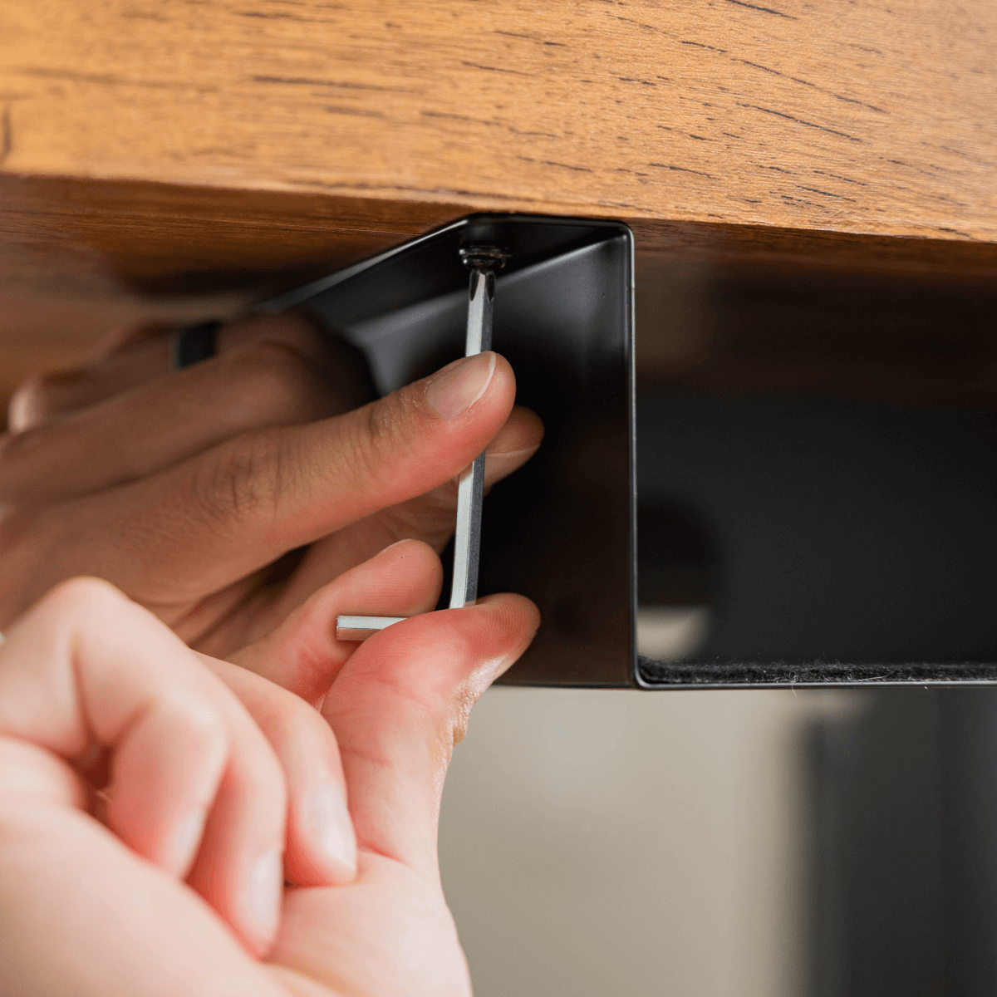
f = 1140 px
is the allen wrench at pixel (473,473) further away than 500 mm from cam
No.
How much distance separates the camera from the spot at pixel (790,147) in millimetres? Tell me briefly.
Somewhere near 168 mm.
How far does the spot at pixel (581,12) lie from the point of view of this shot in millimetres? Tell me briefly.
Looks like 161 mm.
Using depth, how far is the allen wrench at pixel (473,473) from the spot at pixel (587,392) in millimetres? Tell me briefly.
About 24 mm, straight-line.
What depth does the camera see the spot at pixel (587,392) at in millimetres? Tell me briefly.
Around 192 mm.
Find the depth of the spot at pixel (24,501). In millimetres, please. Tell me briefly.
Roughly 264 mm.
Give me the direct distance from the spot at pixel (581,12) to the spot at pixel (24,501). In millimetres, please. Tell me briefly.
About 173 mm apart.
